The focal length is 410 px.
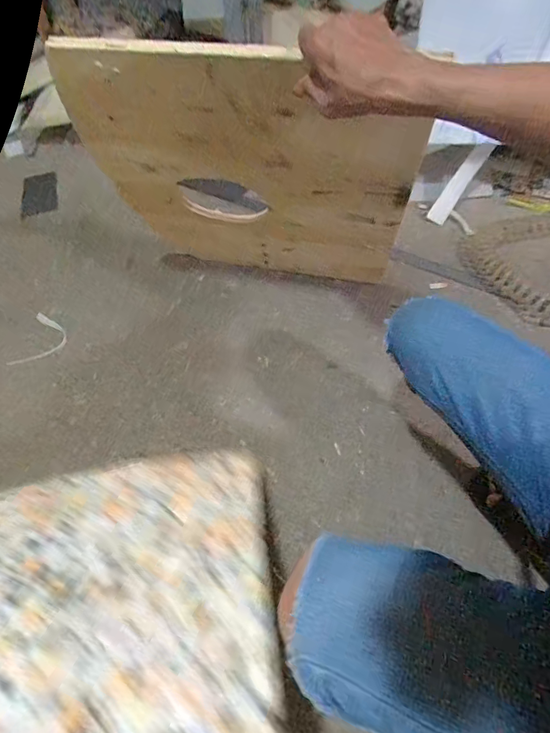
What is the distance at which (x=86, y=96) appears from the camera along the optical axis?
54.1cm

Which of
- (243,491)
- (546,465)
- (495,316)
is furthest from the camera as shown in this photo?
(495,316)

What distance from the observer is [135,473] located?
0.657 meters

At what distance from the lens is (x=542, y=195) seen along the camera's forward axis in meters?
1.106

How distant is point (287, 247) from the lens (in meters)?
0.872

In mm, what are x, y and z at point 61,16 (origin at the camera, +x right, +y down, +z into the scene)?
(-693, -1134, 1314)

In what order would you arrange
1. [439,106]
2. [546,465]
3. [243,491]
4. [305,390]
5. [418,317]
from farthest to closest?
1. [305,390]
2. [243,491]
3. [418,317]
4. [546,465]
5. [439,106]

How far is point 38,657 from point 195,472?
291 millimetres

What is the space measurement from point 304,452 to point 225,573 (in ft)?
1.047

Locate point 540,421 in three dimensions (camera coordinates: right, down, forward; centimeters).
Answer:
(30.9, 6.4, 47.1)

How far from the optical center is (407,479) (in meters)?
0.743

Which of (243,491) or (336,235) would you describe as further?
(336,235)

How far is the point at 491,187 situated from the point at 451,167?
14.8cm

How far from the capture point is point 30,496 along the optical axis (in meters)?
0.646

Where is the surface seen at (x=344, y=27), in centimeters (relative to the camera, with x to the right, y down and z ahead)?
(6.3, -31.1, 37.1)

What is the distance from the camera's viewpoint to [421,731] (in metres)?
0.290

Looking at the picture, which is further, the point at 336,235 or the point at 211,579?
the point at 336,235

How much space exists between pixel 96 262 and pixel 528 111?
970 millimetres

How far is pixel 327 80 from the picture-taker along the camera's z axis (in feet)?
1.309

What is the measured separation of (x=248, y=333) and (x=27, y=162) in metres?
0.993

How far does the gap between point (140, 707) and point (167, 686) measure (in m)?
0.026

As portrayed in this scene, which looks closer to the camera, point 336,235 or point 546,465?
point 546,465

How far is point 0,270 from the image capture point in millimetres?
1058
